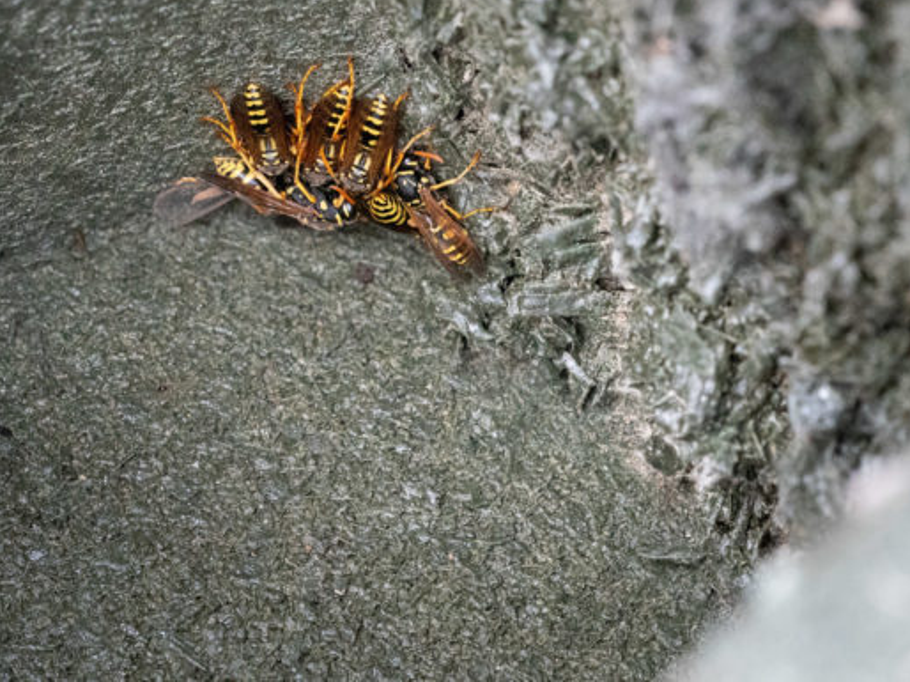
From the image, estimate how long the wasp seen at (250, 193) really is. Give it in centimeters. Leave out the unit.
1.8

